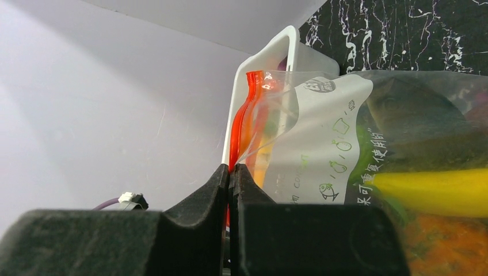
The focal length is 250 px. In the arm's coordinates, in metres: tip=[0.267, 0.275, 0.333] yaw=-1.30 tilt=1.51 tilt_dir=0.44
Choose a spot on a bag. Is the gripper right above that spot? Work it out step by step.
Bag: pixel (368, 138)
Going straight down, the gripper lands at: (303, 180)
Offset right in the picture ≈ 0.008 m
Offset up in the picture ≈ 0.043 m
Picture right, in the arm's axes = (cos(yaw), sin(yaw)) = (cos(-1.30), sin(-1.30)) = (0.267, -0.964)
Picture up, in the arm's axes = (-sin(yaw), cos(yaw)) = (0.964, 0.267)
Move = offset right * picture right + offset up * picture up = 0.008 * (0.267, -0.964) + 0.043 * (0.964, 0.267) = (0.044, 0.004) m
Target = tip + move = (0.267, 0.275) + (0.044, 0.004) = (0.311, 0.279) m
Length of the move = sqrt(0.044^2 + 0.004^2) = 0.044 m
Lined up (within 0.02 m)? 0.044 >= 0.02, so no
